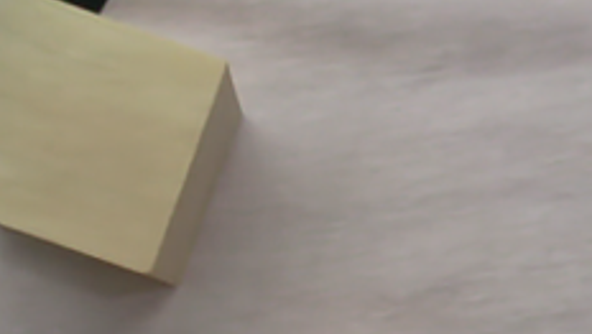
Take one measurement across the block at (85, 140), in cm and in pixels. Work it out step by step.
True span ~ 5.7 cm
Opposite edges: (50, 240), (126, 26)
Span in pixels = sqrt((126 - 50)**2 + (240 - 26)**2) = 227 px
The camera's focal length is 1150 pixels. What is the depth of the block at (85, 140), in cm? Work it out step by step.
Distance from the camera = focal length * true span / span in pixels = 1150 * 5.7 / 227 = 28.9 cm
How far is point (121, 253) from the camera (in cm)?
28.9
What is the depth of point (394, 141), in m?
0.350
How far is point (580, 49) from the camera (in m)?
0.352
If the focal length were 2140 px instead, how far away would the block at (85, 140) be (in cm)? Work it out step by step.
Distance from the camera = focal length * true span / span in pixels = 2140 * 5.7 / 227 = 53.7 cm
